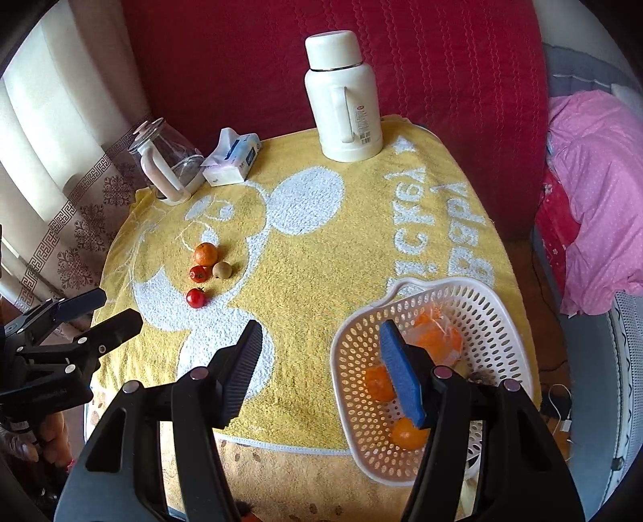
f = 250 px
How far does the camera sit from the surface at x=297, y=400?
Options: 14.8 inches | 4.0 inches | 6.2 inches | 9.6 inches
Answer:
9.6 inches
How far is the surface at x=299, y=268 from me, looking through this camera?
Options: 13.2 inches | 7.2 inches
Answer:
13.2 inches
How far away does the surface at x=406, y=208 sit from the point where this was shot?
Options: 30.5 inches | 13.6 inches | 9.1 inches | 20.4 inches
Answer:
13.6 inches
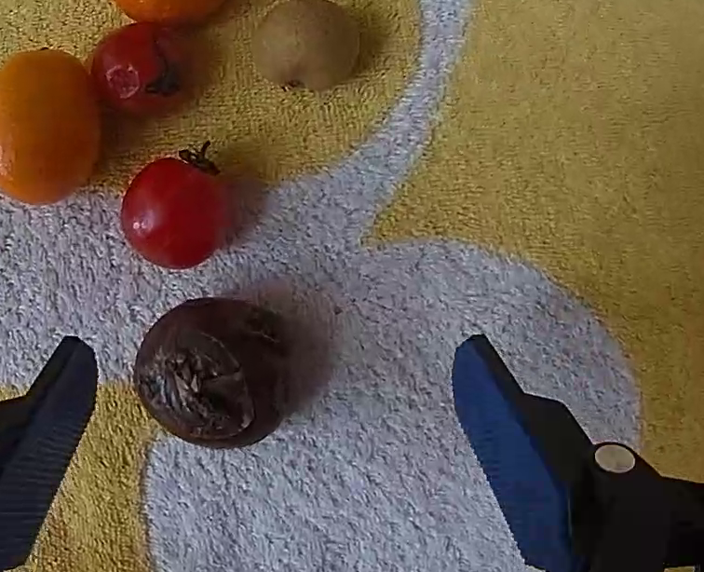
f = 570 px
How far does the camera sit from the dark brown fruit seen at x=215, y=374?
Options: 17.4 inches | 5.4 inches | 3.0 inches | 9.7 inches
Answer:
5.4 inches
How far is the surface at x=597, y=336 from me, looking through this camera?
Options: 6.4 inches | 3.3 inches | 12.1 inches | 23.0 inches
Answer:
6.4 inches
How far away does the surface at x=52, y=84 sit from the point where this was shot?
Options: 10.9 inches | 2.4 inches | 1.1 inches | 5.1 inches
Answer:
5.1 inches
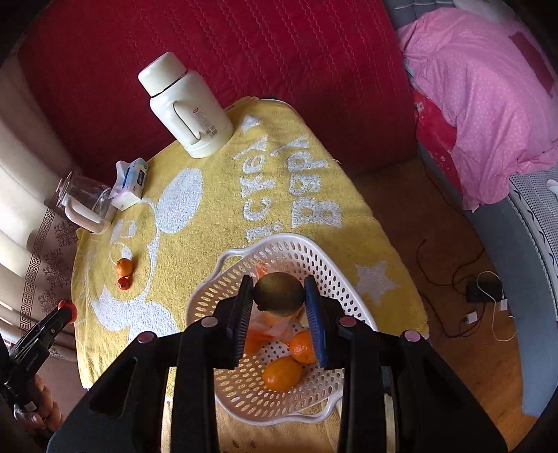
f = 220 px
How far does the camera sit from the white basket seen at x=237, y=388?
Options: 7.0 inches | 10.5 inches | 15.6 inches | 23.3 inches
Answer:
7.0 inches
How far is the brown round fruit seen at x=278, y=294 from me, looking through this camera?
Options: 3.0 inches | 9.2 inches | 4.4 inches | 6.3 inches
Answer:
4.4 inches
How far away does the surface at x=279, y=69 sit from the point where this was shot?
Options: 18.8 inches | 27.7 inches | 8.6 inches | 12.7 inches
Answer:
27.7 inches
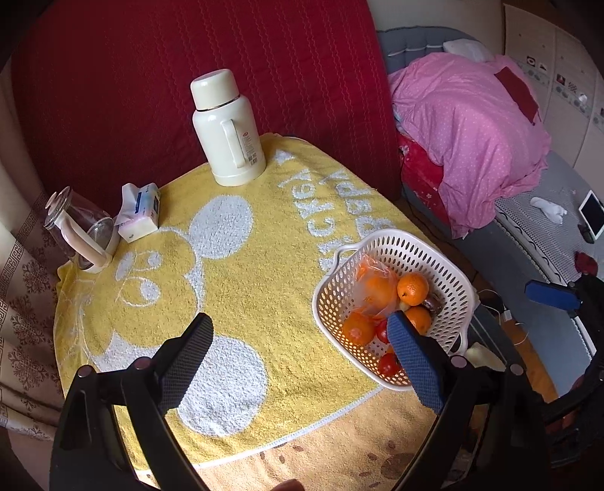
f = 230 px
How far does the camera sit from the yellow towel seen at x=242, y=272?
Options: 4.5 inches | 7.9 inches | 24.8 inches | 14.0 inches
Answer:
14.0 inches
How far is the surface at x=355, y=227 from me, looking through this camera?
Options: 15.0 inches | 25.3 inches | 8.9 inches | 5.3 inches
Answer:
15.0 inches
How far away does the surface at x=256, y=276 sit from the point where this was shot?
Options: 20.3 inches | 13.8 inches
Answer:
13.8 inches
